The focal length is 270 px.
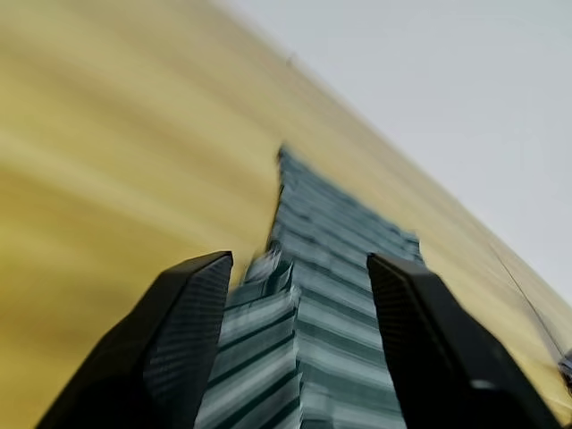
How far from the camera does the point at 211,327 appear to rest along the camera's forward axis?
8.1 centimetres

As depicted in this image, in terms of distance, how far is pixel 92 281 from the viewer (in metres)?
0.15

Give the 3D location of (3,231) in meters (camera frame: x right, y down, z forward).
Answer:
(-0.143, -0.001, 0.132)

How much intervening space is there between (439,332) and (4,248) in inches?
7.28

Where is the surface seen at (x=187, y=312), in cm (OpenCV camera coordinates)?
(-2.5, 1.9, 6.5)

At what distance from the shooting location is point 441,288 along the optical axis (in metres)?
0.07

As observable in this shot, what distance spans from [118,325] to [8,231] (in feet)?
0.43

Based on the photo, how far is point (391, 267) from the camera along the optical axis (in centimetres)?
8.0

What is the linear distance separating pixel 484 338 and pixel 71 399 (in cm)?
7.7

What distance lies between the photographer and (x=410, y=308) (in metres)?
0.07

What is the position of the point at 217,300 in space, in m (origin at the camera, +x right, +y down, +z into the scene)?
(-0.024, 0.022, 0.088)

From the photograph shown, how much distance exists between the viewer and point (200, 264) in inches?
3.19

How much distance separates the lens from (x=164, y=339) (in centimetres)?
5.5

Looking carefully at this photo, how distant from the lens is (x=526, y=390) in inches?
1.85

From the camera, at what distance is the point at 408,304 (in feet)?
0.22
